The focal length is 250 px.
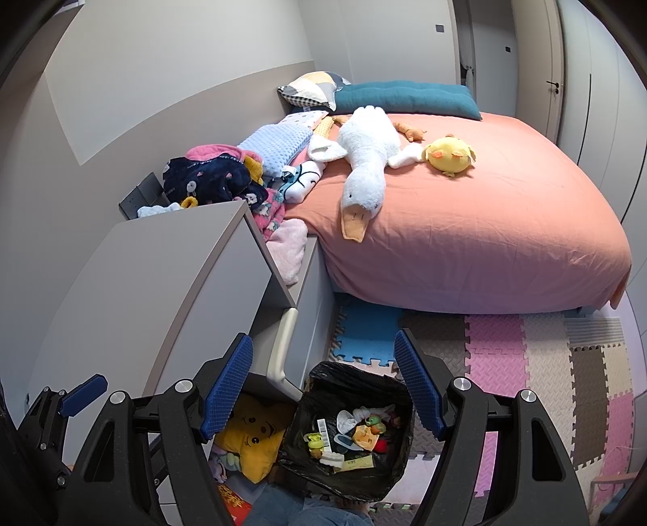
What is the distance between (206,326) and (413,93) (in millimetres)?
1875

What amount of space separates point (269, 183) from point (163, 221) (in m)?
0.482

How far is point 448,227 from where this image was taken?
0.688 metres

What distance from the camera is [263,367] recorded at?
532 millimetres

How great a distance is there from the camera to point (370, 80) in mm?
2035

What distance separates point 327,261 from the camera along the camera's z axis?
86.2 cm

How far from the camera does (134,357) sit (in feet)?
0.735

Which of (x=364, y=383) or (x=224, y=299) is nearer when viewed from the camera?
(x=224, y=299)

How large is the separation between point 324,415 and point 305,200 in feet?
2.479

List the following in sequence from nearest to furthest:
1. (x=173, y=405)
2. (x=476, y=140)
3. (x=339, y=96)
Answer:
(x=173, y=405)
(x=476, y=140)
(x=339, y=96)

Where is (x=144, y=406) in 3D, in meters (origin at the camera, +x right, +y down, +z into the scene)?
(-0.066, 0.049, 0.063)

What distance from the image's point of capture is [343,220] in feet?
2.360

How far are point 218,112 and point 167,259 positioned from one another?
3.043 feet

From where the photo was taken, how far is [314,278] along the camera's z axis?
0.773 m

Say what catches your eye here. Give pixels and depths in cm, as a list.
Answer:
- black-lined trash bin (347, 424): 73.6 cm
- foam floor mat (506, 359): 75.4 cm

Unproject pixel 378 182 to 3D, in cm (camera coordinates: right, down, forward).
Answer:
(16.7, -27.5, 71.9)

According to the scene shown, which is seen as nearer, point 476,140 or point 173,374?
point 173,374

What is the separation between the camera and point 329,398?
2.479 feet
